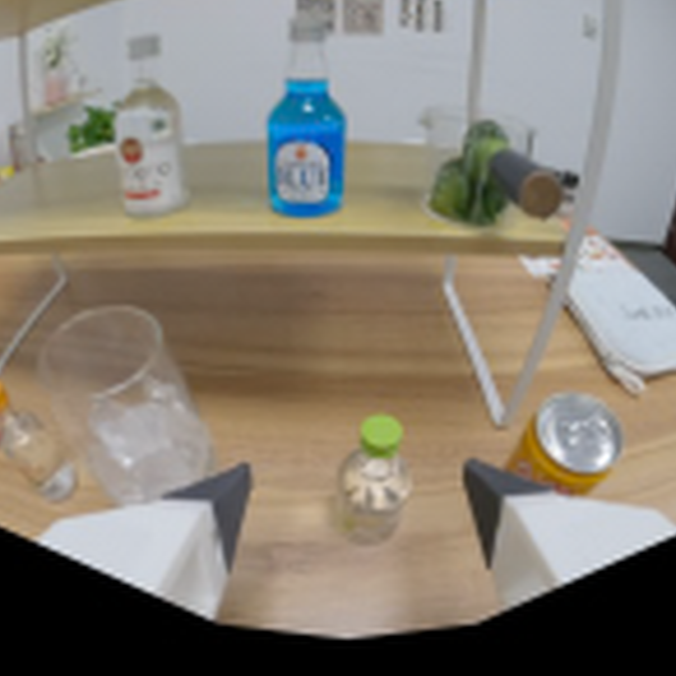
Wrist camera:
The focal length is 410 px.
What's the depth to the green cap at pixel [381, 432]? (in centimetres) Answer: The depth is 16.8 cm.
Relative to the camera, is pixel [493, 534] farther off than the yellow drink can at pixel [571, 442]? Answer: nope
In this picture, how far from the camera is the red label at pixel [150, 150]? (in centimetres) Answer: Maybe 17.0 cm.
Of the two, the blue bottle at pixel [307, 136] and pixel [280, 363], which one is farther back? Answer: It's pixel [280, 363].
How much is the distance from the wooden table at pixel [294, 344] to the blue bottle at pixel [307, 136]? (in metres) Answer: ~0.219 m
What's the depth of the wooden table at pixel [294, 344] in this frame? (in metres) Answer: About 0.362 m from the camera.
